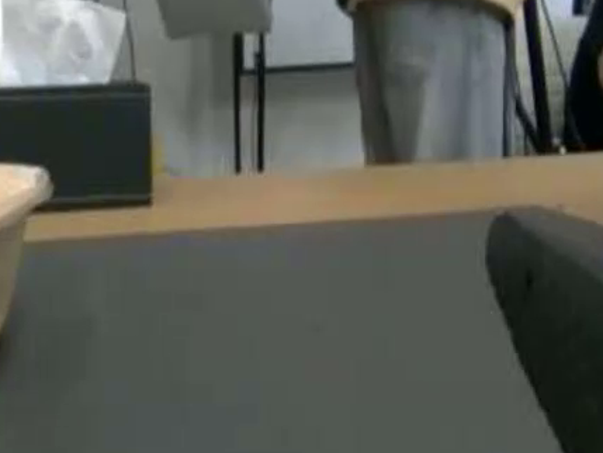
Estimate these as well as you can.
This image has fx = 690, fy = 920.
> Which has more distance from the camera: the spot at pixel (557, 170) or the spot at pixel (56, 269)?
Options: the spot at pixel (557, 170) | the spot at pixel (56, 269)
the spot at pixel (557, 170)
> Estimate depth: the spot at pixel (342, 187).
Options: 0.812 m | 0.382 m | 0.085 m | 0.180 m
0.812 m
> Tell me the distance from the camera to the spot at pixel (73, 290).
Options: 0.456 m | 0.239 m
0.456 m
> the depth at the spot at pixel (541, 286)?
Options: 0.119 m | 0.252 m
0.119 m
